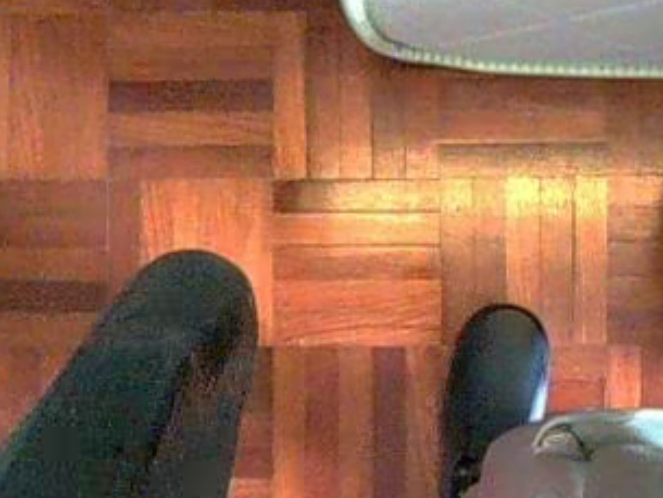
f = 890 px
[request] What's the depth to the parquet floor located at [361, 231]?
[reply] approx. 25.5in
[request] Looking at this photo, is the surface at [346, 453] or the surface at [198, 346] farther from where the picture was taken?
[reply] the surface at [346, 453]
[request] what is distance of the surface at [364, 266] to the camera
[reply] approx. 25.5in
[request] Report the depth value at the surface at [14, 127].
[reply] approx. 26.7in
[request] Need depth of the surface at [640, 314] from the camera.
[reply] approx. 24.5in
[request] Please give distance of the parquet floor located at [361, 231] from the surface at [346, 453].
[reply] approx. 6.4in
